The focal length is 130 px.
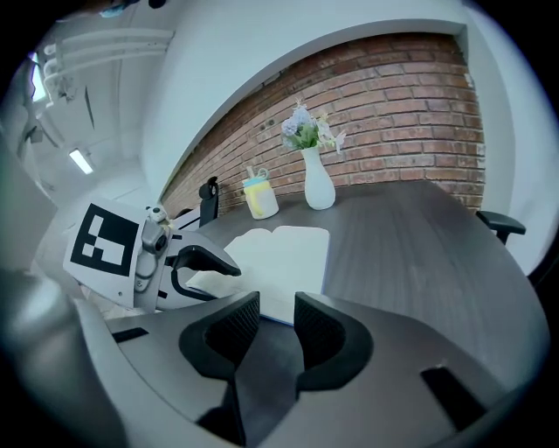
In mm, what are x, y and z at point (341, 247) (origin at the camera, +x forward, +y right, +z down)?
(235, 125, 36)

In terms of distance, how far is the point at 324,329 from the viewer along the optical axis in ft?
0.220

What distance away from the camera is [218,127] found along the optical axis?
0.817 metres

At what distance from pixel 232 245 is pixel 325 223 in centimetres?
26.5

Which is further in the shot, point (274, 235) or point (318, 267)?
point (274, 235)

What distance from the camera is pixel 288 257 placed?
0.800 ft

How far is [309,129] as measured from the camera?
29.0 centimetres

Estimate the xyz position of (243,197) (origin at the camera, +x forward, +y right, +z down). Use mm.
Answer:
(1048, -272, -251)

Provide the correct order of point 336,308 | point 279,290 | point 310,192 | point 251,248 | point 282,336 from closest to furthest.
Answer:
point 336,308 < point 282,336 < point 279,290 < point 251,248 < point 310,192

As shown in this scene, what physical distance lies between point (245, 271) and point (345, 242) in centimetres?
20.1

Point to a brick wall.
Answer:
[410,105]

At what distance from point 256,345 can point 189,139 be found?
4.473ft

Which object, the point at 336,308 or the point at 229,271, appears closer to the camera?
the point at 336,308

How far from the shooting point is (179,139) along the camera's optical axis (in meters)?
0.957

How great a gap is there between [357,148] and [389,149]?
14.2cm

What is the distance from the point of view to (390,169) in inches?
17.45

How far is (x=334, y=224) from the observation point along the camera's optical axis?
31.6cm

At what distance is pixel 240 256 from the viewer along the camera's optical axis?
291 mm
